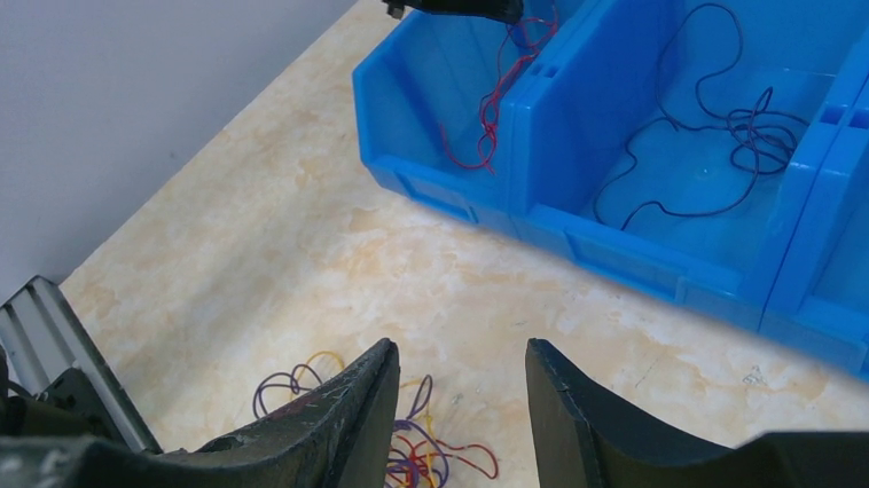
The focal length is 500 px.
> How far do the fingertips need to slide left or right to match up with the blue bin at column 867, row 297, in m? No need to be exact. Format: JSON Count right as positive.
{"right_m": 0.22}
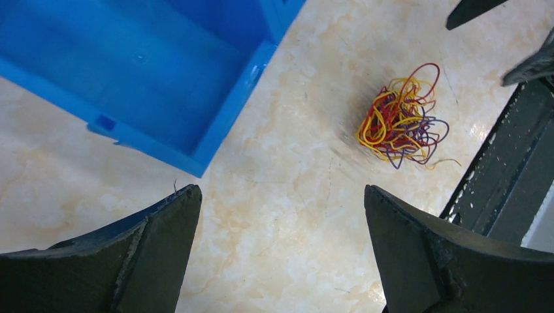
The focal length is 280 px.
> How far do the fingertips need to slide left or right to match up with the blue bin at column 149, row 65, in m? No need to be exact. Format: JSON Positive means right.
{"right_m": -0.13}
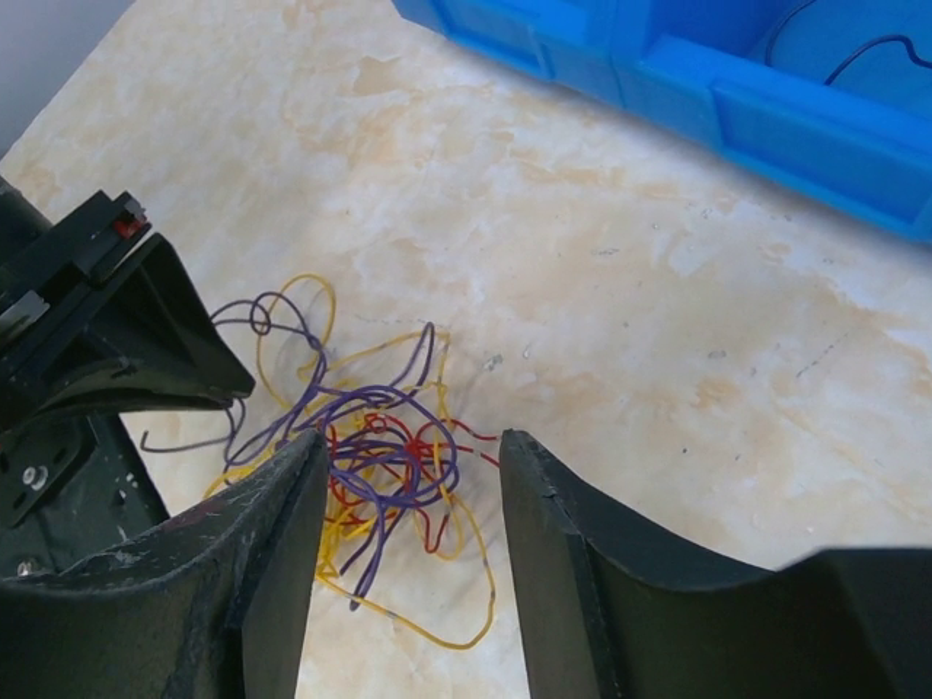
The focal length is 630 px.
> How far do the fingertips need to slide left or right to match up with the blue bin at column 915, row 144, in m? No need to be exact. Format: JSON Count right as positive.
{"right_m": 0.13}
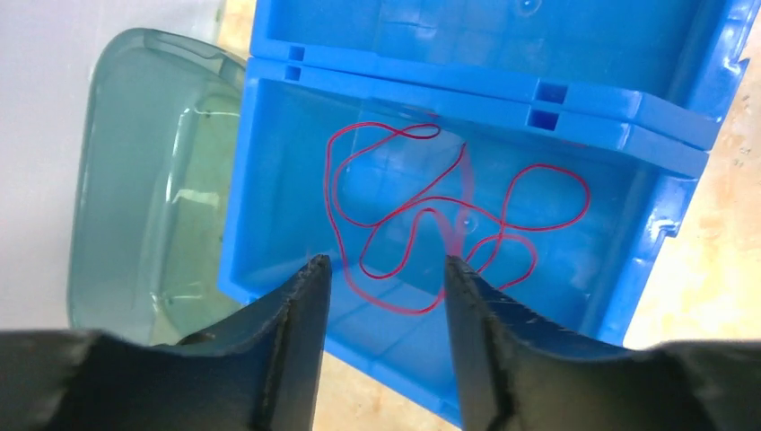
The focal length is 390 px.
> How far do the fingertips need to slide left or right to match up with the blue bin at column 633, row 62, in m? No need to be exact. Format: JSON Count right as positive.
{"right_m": 0.15}
